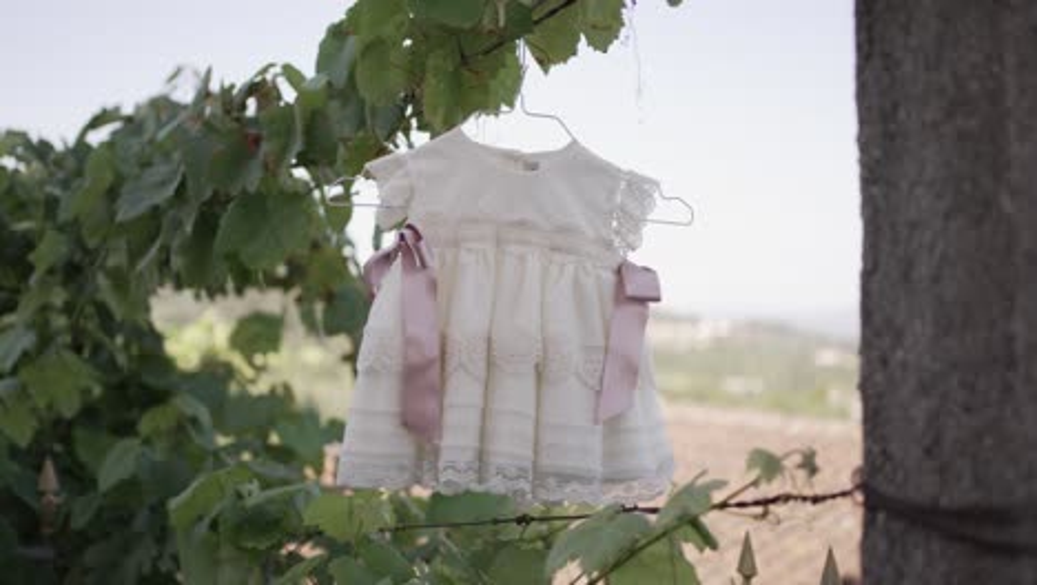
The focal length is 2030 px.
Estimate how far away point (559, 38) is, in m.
2.569
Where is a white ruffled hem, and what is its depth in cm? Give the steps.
Pixel: (506, 479)
Opposite edges: (337, 475), (665, 488)
Span in the image = √((665 - 337)² + (488 - 475)²) = 328 px
Actual span ≈ 36.7 cm
Depth = focal length · actual span / span in the image = 2030 · 36.7 / 328 = 227.1 cm
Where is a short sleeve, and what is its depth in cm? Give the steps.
Pixel: (632, 209)
Opposite edges: (623, 253), (639, 173)
Span in the image = √((639 - 623)² + (253 - 173)²) = 82 px
Actual span ≈ 9.5 cm
Depth = focal length · actual span / span in the image = 2030 · 9.5 / 82 = 235.2 cm
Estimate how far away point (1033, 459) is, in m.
1.719
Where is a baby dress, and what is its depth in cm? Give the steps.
Pixel: (506, 331)
Opposite edges: (497, 149), (519, 499)
Span in the image = √((519 - 497)² + (499 - 149)²) = 351 px
Actual span ≈ 39.5 cm
Depth = focal length · actual span / span in the image = 2030 · 39.5 / 351 = 228.4 cm
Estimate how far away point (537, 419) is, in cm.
228.5
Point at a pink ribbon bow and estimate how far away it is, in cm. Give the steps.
Pixel: (415, 329)
Opposite edges: (402, 229), (430, 442)
Span in the image = √((430 - 402)² + (442 - 229)²) = 215 px
Actual span ≈ 23.8 cm
Depth = focal length · actual span / span in the image = 2030 · 23.8 / 215 = 224.7 cm
